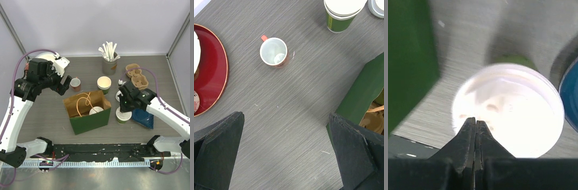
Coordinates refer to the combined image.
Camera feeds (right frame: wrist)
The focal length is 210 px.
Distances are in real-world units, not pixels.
Straight-line distance, the spot at pixel (463, 43) to the spot at pixel (474, 140): 19 centimeters.
Straight-line distance, the spot at pixel (479, 47) to the spot at pixel (497, 121): 13 centimeters.
The spot at pixel (414, 21) has a depth from the camera of 22 centimeters.
Depth-wise, the spot at pixel (439, 35) exceeds the spot at pixel (497, 121) by 11 centimeters.
The camera is separated from the spot at pixel (462, 127) by 13 centimeters.
The spot at pixel (479, 47) sits deeper in the scene than the spot at pixel (474, 140), by 16 centimeters.
Measured point to point, the spot at pixel (439, 35) and the spot at pixel (462, 127) are 18 centimeters apart.
The depth at the spot at pixel (463, 43) is 27 centimeters.
